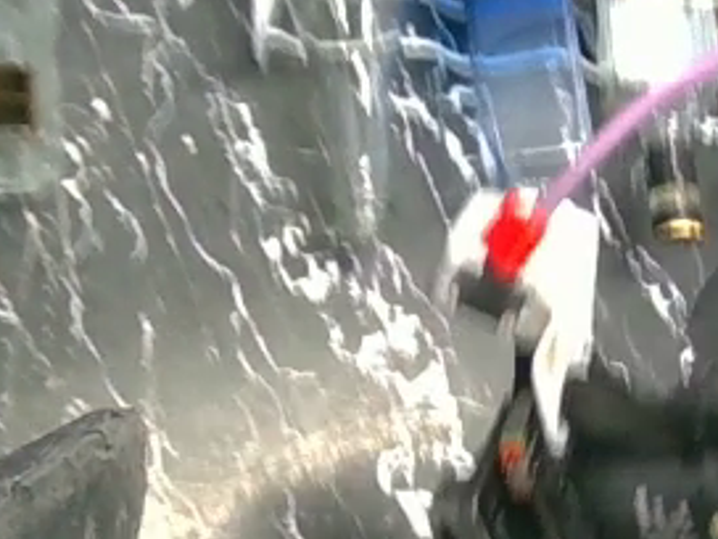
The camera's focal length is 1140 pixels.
> I'd like the distance from the camera to the point at (209, 342). Roughly is fine.
about 24in
> Is the point at (159, 331) less than 16in away from where the picture was taken?
no
> From where this photo was taken, how far away is the point at (265, 286)? Roughly is fine.
about 24in
> Measure how far the point at (209, 342) and the point at (318, 429) are from each other. Roughly is fine.
about 3in
> distance the point at (262, 363) and the point at (671, 373)
Roughly is fine.
about 9in
> Checking: how far is the point at (671, 373) from my camera right now? Roughly is fine.
about 26in
> Estimate depth: the point at (212, 397). Roughly is fine.
about 23in
> What's the distance to the point at (262, 363) from the camera position? Roughly is fine.
about 24in
